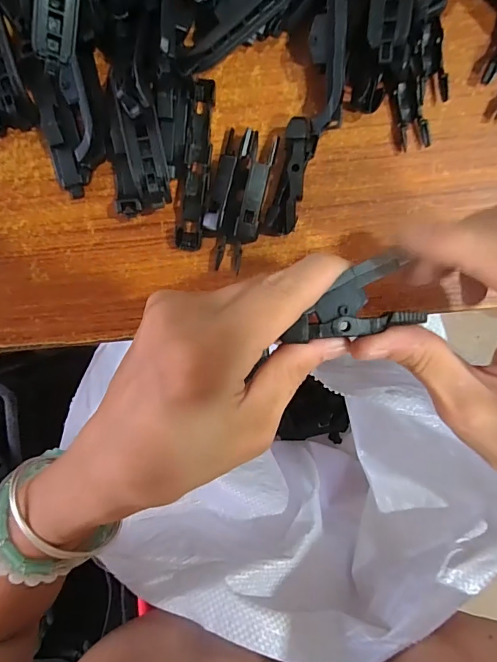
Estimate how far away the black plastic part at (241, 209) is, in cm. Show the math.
Edge pixels: (249, 128), (217, 270)
Actual span ≈ 7.9 cm
Span in pixels = √((249 - 217)² + (270 - 128)²) = 146 px
Focal length ≈ 420 px
Distance from the camera = focal length × actual span / span in pixels = 420 × 7.9 / 146 = 22.7 cm
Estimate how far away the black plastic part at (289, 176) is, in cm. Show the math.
Edge pixels: (306, 117), (276, 236)
Actual span ≈ 6.5 cm
Span in pixels = √((306 - 276)² + (236 - 117)²) = 123 px
Distance from the camera = focal length × actual span / span in pixels = 420 × 6.5 / 123 = 22.2 cm
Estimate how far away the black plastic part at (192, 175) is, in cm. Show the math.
Edge pixels: (204, 79), (187, 251)
Actual span ≈ 9.4 cm
Span in pixels = √((204 - 187)² + (251 - 79)²) = 173 px
Distance from the camera = focal length × actual span / span in pixels = 420 × 9.4 / 173 = 22.8 cm
